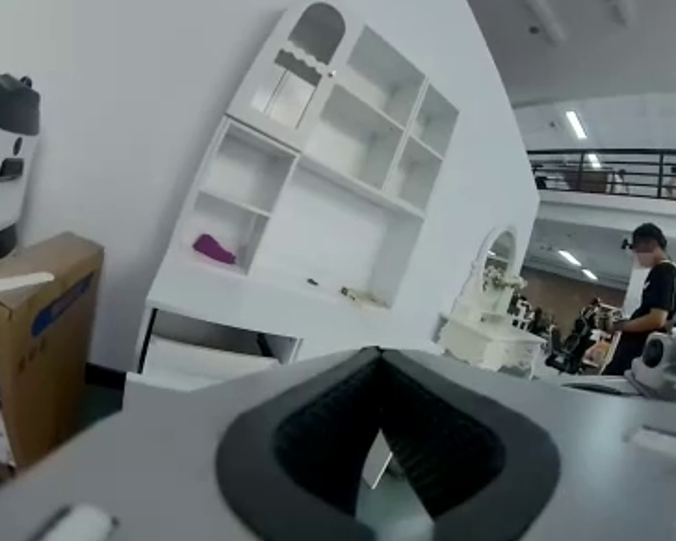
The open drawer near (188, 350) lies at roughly 0.685 metres from the camera.
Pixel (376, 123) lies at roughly 1.143 metres from the camera.
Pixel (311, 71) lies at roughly 0.853 metres from the camera.
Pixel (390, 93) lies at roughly 1.269 metres from the camera.
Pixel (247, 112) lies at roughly 0.820 metres from the camera.
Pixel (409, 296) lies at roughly 1.692 metres from the camera.
